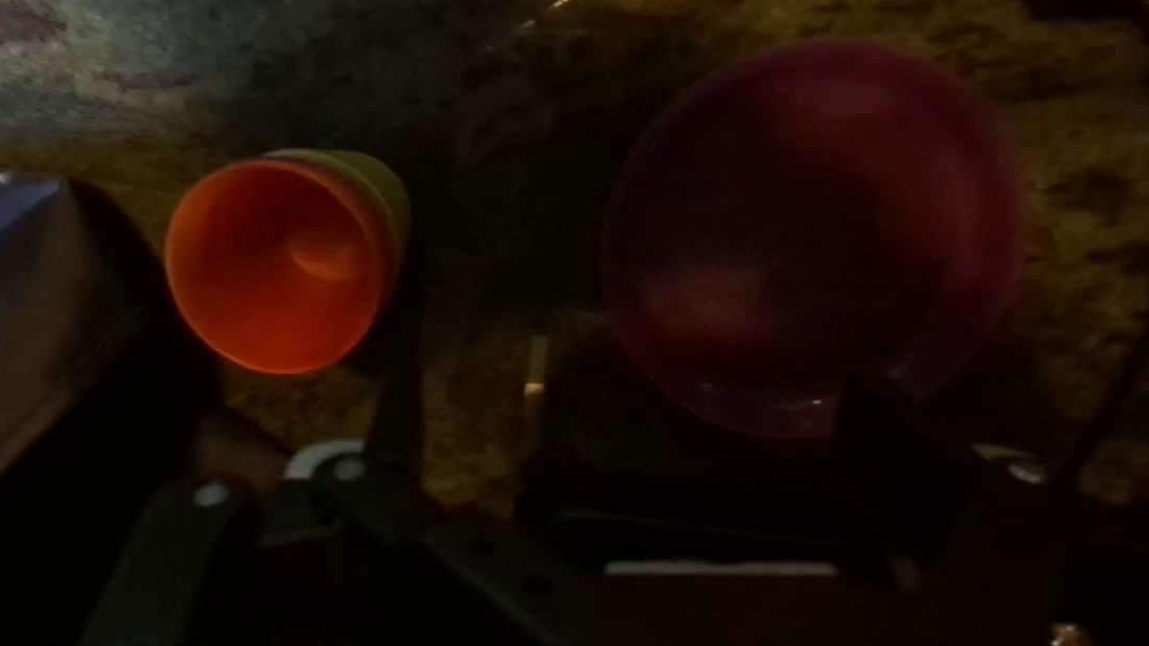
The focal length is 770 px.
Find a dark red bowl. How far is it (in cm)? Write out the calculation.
Pixel: (813, 231)
Opposite edges: (613, 323), (1003, 151)
Size in the image = sqrt((1003 - 613)**2 + (323 - 151)**2) = 426 px
Real size ~ 18.9 cm
Distance = focal length * real size / size in the image = 770 * 18.9 / 426 = 34.2 cm
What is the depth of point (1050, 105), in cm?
34.7
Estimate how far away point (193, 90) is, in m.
0.376
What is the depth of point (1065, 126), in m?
0.350
